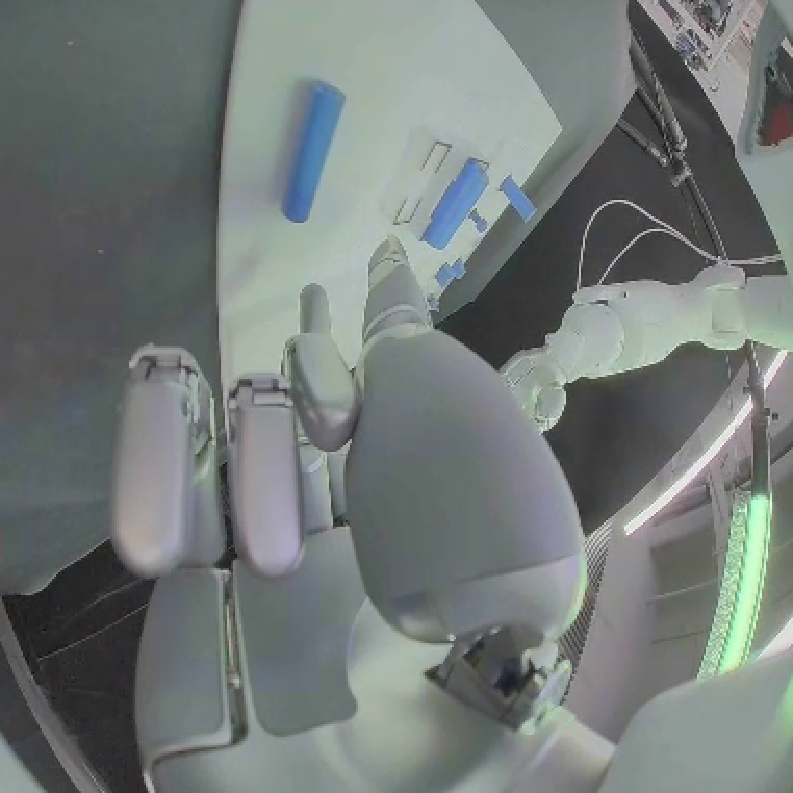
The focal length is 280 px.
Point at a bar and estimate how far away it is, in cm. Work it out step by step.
Pixel: (315, 146)
Edges: (295, 221), (329, 84)
Size in pixels = √((329 - 295)² + (221 - 84)²) = 141 px
Physical size ≈ 5.0 cm
Depth = focal length × physical size / size in pixels = 280 × 5.0 / 141 = 9.9 cm
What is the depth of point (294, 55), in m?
0.075
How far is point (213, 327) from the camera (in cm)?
16.1
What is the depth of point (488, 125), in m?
0.176
